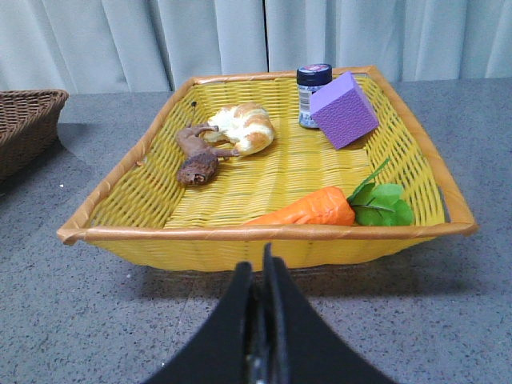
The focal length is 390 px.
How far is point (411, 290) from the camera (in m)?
0.31
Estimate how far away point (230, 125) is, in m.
0.51
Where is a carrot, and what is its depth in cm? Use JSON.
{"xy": [326, 206], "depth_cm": 32.4}
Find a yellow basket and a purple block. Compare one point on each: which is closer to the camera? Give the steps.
Yellow basket: at (186, 238), depth ≈ 27.1 cm
Purple block: at (342, 110), depth ≈ 45.9 cm
Depths: 27.1 < 45.9
Closer: yellow basket
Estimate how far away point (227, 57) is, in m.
0.72
